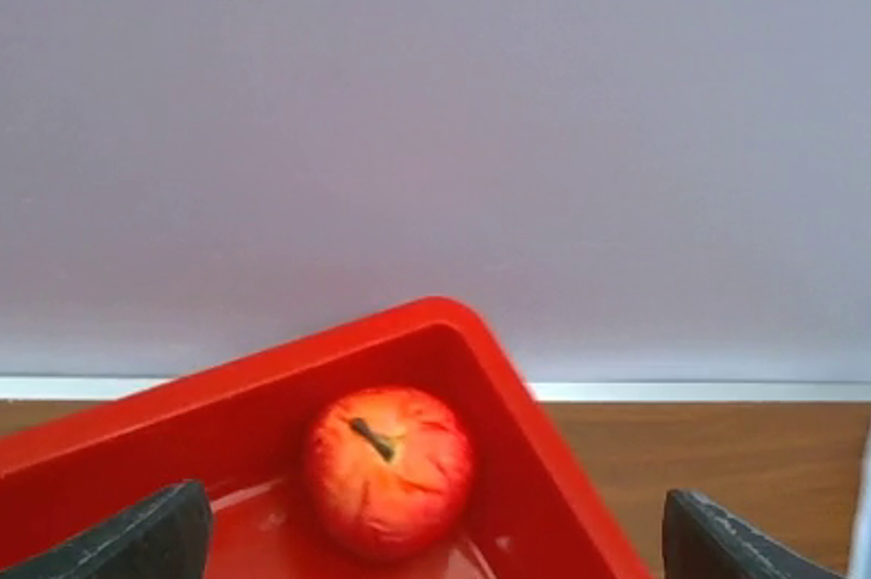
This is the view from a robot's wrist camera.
Give your best guess for how wide the red toy apple is. Answer in m.
=> The red toy apple: about 0.063 m.
